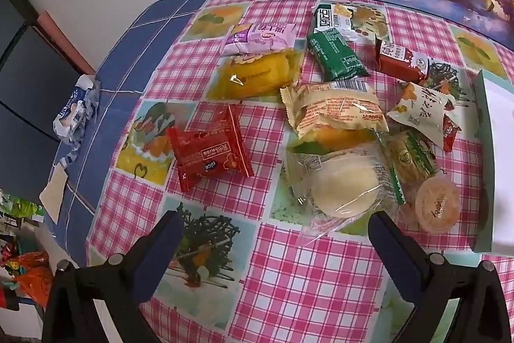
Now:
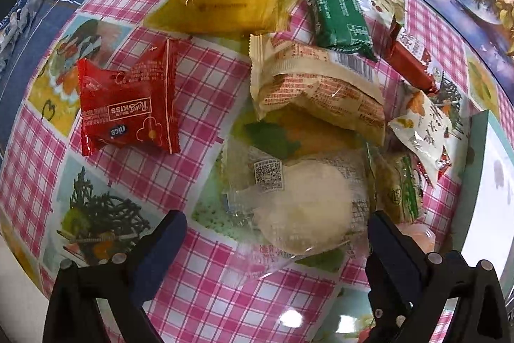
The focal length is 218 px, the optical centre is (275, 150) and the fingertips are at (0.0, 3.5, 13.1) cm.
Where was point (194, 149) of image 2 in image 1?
[264, 171]
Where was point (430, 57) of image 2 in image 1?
[412, 53]
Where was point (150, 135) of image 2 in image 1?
[232, 165]
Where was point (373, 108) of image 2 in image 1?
[370, 108]
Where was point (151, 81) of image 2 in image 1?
[225, 132]
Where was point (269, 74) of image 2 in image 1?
[298, 109]
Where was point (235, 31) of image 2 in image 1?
[269, 89]
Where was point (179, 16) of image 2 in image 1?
[230, 89]
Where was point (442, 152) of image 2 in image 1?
[443, 121]
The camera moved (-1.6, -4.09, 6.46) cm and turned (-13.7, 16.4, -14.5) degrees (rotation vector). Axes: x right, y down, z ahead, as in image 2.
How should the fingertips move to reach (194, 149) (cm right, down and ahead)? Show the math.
Match in image 1: (264, 171)
Lens distortion: small
Corrected for the turn = (264, 171) rotated by (13.7, -16.4, 14.5) degrees = (200, 106)
Shift in y = 106 - 149 = -43 px
Pixels from centre = 106 - 150 = -44 px
Depth = (focal length * move down - pixels from centre * move ahead) / shift = (218 * (-4.09) - (-44) * 6.46) / (-43) = (-891.62 - (-284.24)) / (-43) = -607.38 / (-43) = 14.1 cm
Right of the camera ≈ -5.5 cm
Down from the camera ≈ 0.0 cm
Offset = (right, down, depth) - fingertips = (-5.5, 0.0, 14.1) - (0.0, 3.5, 13.1) = (-5.5, -3.5, 1.0) cm
Between the fingers? no
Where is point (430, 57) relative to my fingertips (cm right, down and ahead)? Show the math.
Match in image 1: (412, 53)
Lens distortion: large, but it has little effect on this depth
Corrected for the turn = (412, 53) rotated by (13.7, -16.4, 14.5) degrees = (372, 34)
Shift in x = 372 - 430 = -58 px
Pixels from centre = 372 - 275 = 97 px
Depth = (focal length * move right - pixels from centre * move ahead) / shift = (218 * (-1.6) - 97 * 6.46) / (-58) = (-348.8 - 626.62) / (-58) = -975.42 / (-58) = 16.8 cm
Right of the camera ≈ 16.2 cm
Down from the camera ≈ -9.7 cm
Offset = (right, down, depth) - fingertips = (16.2, -9.7, 16.8) - (0.0, 3.5, 13.1) = (16.2, -13.2, 3.7) cm
Between the fingers? no
